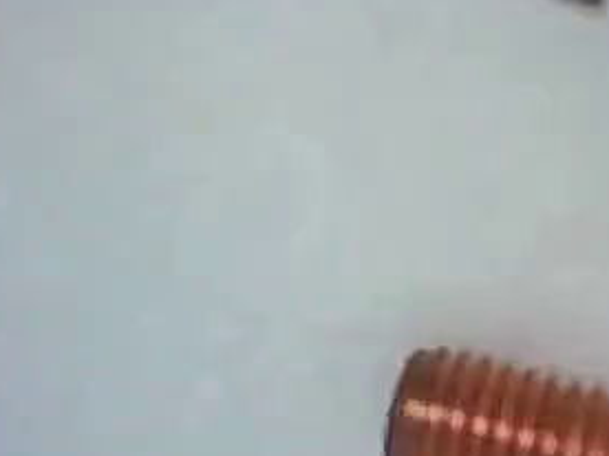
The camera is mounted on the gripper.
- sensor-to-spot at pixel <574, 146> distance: 6.6in
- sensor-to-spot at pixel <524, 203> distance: 6.5in
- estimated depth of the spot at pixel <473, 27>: 6.6in
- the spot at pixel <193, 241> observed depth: 6.4in
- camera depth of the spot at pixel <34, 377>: 6.2in
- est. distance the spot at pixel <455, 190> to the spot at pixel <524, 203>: 0.5in
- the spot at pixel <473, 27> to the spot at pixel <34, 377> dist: 3.6in
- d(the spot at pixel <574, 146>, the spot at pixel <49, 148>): 3.4in
